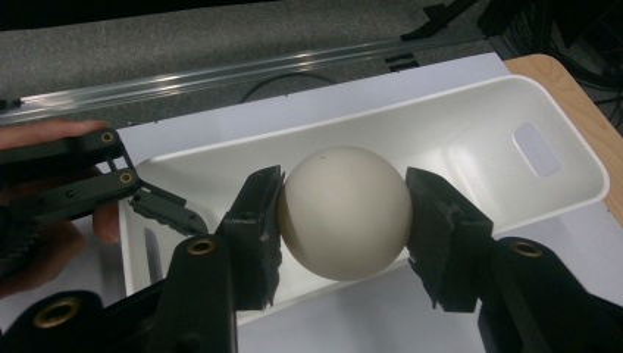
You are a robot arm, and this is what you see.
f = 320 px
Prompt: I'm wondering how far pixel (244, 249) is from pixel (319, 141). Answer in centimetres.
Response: 14.7cm

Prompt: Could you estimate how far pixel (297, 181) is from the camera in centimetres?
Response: 9.1cm

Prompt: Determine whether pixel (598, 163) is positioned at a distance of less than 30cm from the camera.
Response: yep

